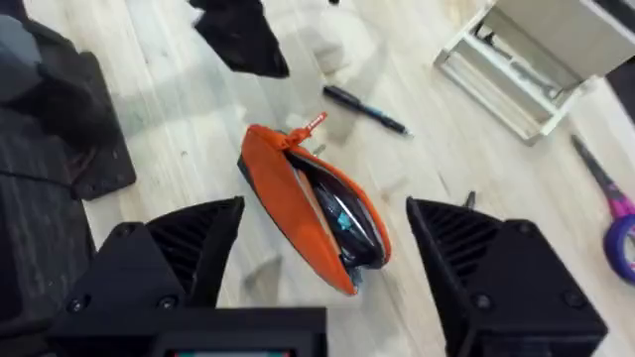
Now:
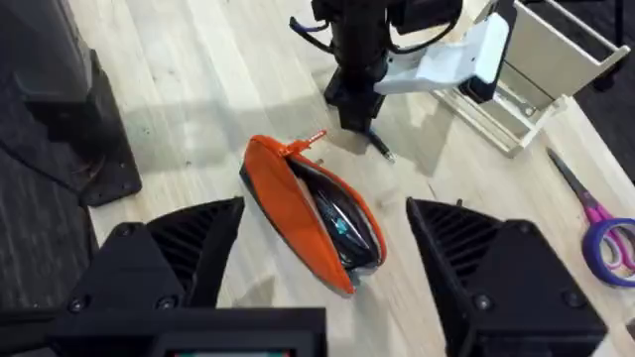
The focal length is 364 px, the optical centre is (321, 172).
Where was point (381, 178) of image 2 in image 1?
[387, 165]
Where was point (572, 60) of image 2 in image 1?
[607, 38]
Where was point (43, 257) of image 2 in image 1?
[57, 232]
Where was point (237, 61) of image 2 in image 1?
hidden
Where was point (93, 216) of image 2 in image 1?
[88, 210]
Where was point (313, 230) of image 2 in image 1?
[313, 228]
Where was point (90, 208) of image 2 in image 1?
[84, 202]
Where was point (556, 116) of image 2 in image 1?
[582, 98]
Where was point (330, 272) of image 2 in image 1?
[332, 271]
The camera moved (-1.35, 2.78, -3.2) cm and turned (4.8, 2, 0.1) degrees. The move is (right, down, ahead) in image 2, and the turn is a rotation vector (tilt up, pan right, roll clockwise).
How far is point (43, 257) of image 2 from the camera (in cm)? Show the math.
Same point in image 1: (57, 232)
Lens distortion: small
Without the rotation = (57, 232) rotated by (-4.8, -2, -0.1) degrees = (32, 266)
Shift in x = 32 − 43 = -11 px
Pixels from centre = 32 − 321 = -289 px
Depth = (focal length × move right − pixels from centre × move ahead) ÷ shift = (364 × (-1.35) − (-289) × (-3.2)) ÷ (-11) = (-491.4 − 924.8) ÷ (-11) = -1416.2 ÷ (-11) = 128.7 cm
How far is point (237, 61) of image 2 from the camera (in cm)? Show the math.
Same point in image 1: hidden, so can't triangulate
Estimated depth ≈ 57.5 cm
